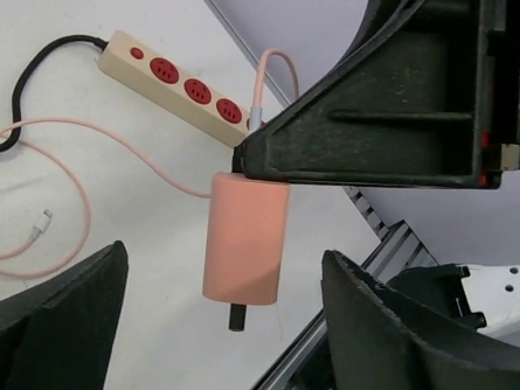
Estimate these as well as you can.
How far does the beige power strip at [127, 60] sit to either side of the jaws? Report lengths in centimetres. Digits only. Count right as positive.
-12.1
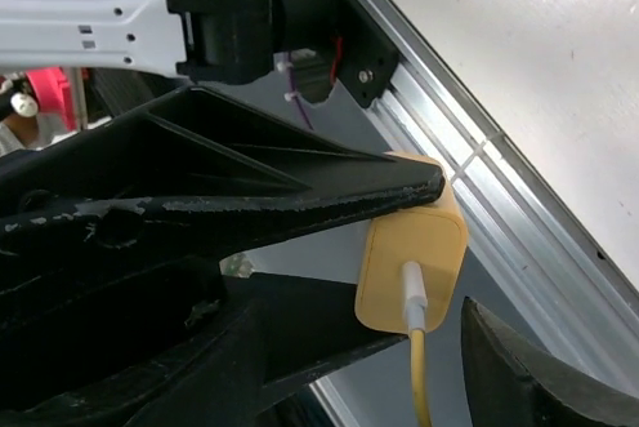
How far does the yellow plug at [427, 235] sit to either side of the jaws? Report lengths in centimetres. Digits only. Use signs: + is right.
+1.8
